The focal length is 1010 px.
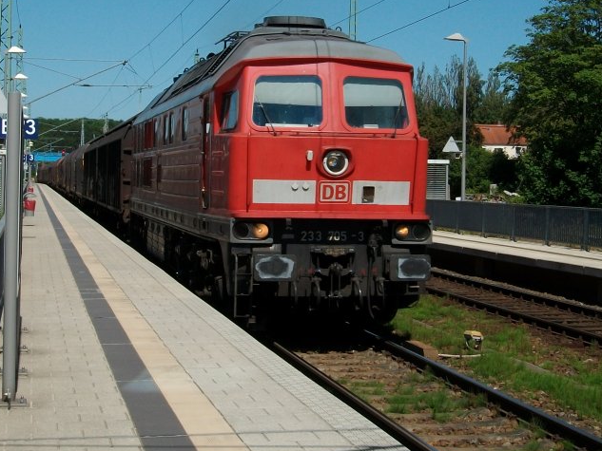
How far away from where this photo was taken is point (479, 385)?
938cm

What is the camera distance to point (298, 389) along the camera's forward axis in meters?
8.37

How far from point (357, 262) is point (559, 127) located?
3483 centimetres

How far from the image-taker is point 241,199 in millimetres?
11258

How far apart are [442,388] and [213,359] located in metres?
2.22

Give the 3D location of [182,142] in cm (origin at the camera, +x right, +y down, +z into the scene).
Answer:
(-179, -125, 1513)

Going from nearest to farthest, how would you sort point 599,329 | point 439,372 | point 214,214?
point 439,372 → point 214,214 → point 599,329

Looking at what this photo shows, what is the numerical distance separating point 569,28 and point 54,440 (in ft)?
148

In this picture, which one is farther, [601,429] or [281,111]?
[281,111]

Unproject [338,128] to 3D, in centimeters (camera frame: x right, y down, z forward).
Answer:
(43, -113, 1164)

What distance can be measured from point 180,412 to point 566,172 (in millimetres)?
35234

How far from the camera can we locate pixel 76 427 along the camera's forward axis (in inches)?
273

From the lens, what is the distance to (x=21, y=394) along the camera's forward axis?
26.2 feet

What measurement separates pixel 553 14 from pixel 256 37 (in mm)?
39269

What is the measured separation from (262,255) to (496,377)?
112 inches

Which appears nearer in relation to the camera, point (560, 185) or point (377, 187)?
point (377, 187)

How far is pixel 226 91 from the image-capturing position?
12137mm

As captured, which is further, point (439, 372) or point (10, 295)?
point (439, 372)

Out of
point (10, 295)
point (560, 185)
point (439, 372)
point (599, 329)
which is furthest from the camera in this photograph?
point (560, 185)

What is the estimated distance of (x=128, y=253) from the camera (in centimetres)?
2164

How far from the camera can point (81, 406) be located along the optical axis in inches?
298

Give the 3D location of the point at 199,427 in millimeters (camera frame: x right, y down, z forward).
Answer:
(-691, 1375, 6944)

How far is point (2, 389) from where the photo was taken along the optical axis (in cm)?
778
